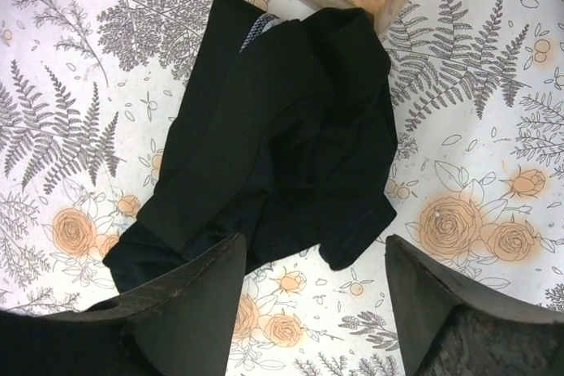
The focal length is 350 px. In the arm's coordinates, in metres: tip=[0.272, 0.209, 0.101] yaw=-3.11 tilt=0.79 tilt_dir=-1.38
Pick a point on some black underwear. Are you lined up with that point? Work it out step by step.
Black underwear: pixel (277, 146)
Spot straight below the gripper: (336, 211)
Offset right in the image ~ -0.032 m
Offset up in the image ~ 0.042 m
Image right, in the arm's axes = (cos(yaw), sin(yaw)) = (cos(-3.11), sin(-3.11)) = (-1.000, -0.032)
Image up, in the arm's axes = (-sin(yaw), cos(yaw)) = (0.032, -1.000)
Move = offset right * image right + offset up * image up = -0.032 * (-1.000, -0.032) + 0.042 * (0.032, -1.000) = (0.033, -0.041) m
New position = tip + move = (0.272, 0.209) + (0.033, -0.041) = (0.305, 0.168) m
Length of the move = sqrt(0.033**2 + (-0.041)**2) = 0.053 m
Lined up (within 0.02 m)? 0.053 >= 0.02, so no
